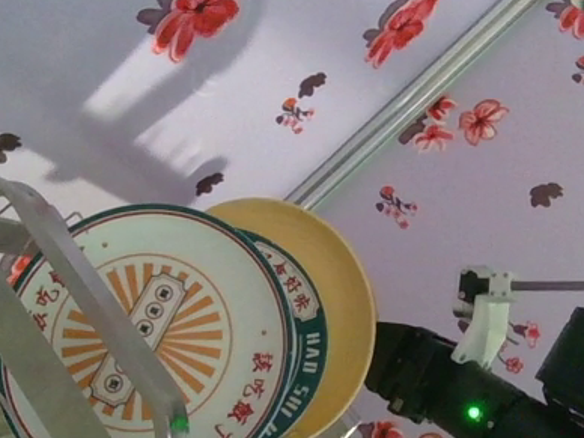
Q1. Tell me if pixel x=349, y=261 is beyond 20 cm from the camera.
A1. Yes.

Q2. Measure how far pixel x=143, y=306 and pixel x=23, y=398 are from each other. Tell me briefly.
A2. Roughly 8.7 cm in a straight line.

Q3. From the camera's point of view, which is nearer: pixel x=568, y=104 or pixel x=143, y=306? Tell me briefly.
A3. Pixel x=143, y=306, it seems.

Q4. Which one is more distant from the lens: pixel x=191, y=118 or pixel x=337, y=270? Answer in a sentence.
A4. Pixel x=191, y=118 is deeper.

